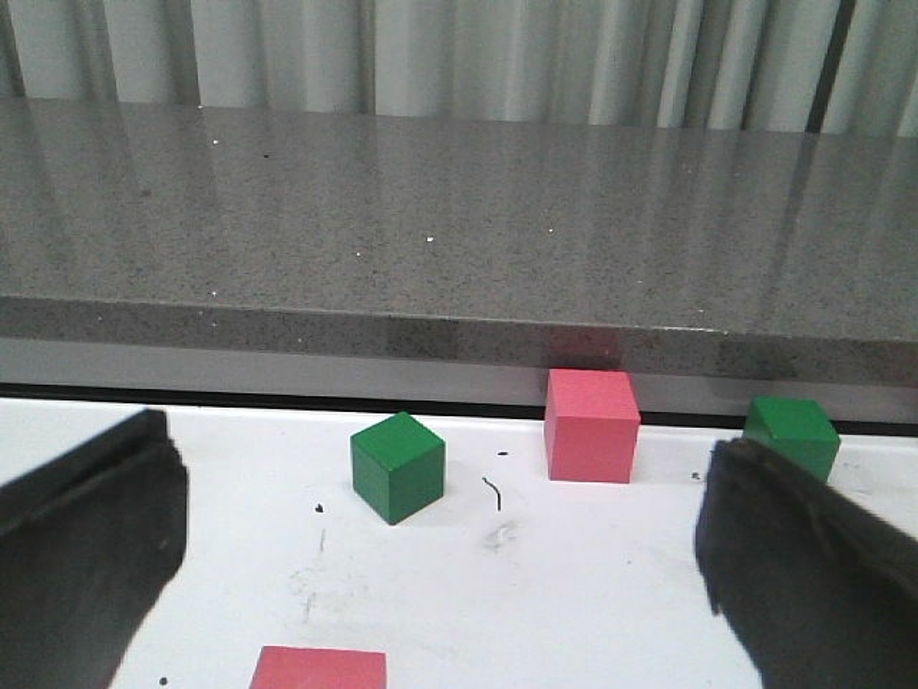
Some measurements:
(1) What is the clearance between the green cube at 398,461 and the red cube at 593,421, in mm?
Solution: 79
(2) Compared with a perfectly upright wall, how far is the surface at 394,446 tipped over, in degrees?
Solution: 89
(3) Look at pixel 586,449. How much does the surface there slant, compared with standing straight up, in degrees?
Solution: 0
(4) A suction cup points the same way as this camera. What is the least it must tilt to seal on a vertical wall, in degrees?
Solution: 32
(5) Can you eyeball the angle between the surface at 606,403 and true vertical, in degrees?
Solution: 90
